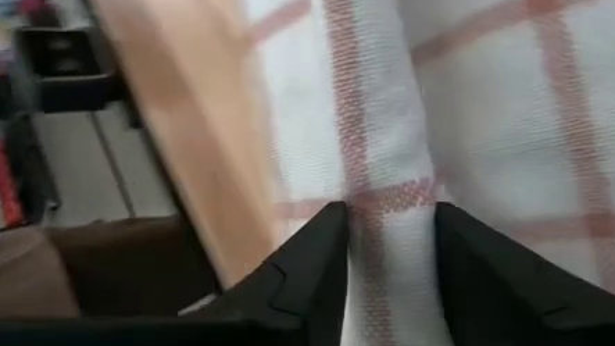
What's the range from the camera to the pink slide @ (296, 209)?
I can't find the pink slide in this picture.
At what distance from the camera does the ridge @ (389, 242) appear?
The ridge @ (389, 242) has a depth from the camera of 10.2 cm.
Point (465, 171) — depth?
The depth at point (465, 171) is 12.6 cm.
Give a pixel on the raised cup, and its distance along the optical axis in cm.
I can't spot any raised cup.
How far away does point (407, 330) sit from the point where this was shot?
The camera is separated from point (407, 330) by 10.2 cm.
